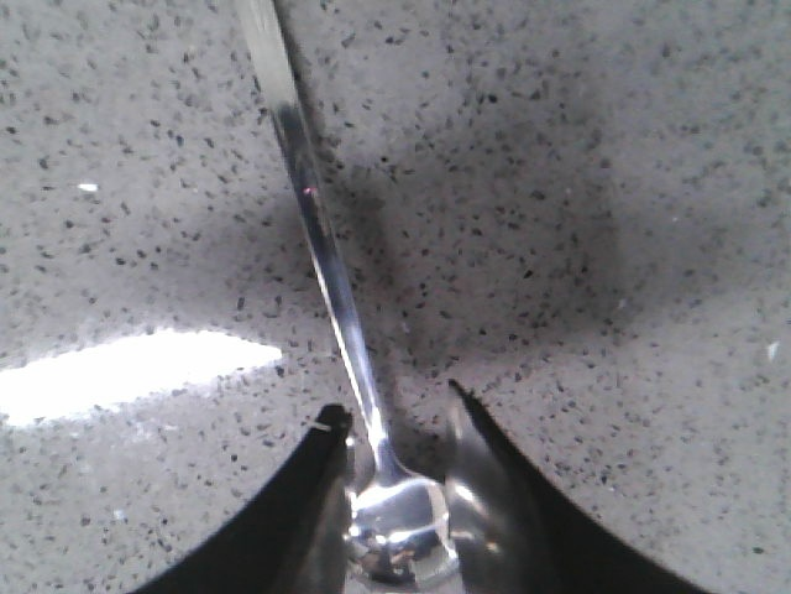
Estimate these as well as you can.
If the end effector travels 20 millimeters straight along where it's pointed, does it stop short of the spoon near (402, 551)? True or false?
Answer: true
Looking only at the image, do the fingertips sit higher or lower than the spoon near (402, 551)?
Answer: higher
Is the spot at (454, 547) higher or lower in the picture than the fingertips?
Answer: lower
